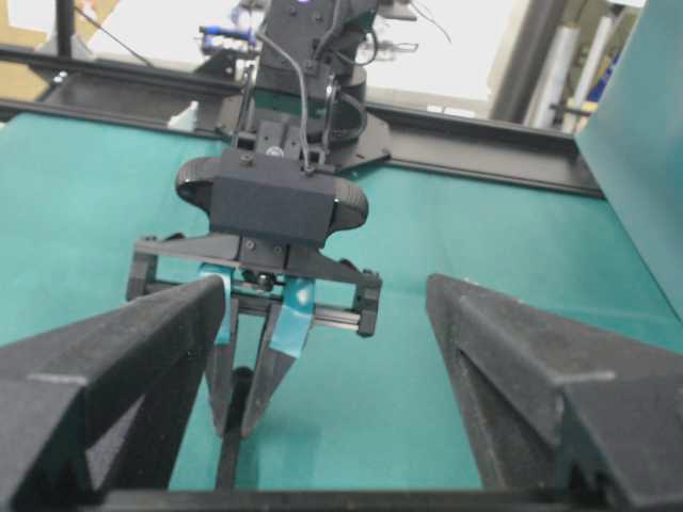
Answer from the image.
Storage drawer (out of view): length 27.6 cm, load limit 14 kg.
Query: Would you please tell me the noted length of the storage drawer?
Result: 27.6 cm
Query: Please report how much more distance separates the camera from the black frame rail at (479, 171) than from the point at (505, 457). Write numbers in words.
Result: Seventy-three centimetres
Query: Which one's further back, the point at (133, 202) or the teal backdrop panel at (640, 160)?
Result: The teal backdrop panel at (640, 160)
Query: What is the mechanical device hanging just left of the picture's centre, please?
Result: A robotic gripper
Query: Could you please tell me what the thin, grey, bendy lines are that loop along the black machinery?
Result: Cables
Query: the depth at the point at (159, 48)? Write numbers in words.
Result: One hundred twenty-nine centimetres
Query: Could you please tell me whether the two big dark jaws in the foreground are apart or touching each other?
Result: The two jaws are apart.
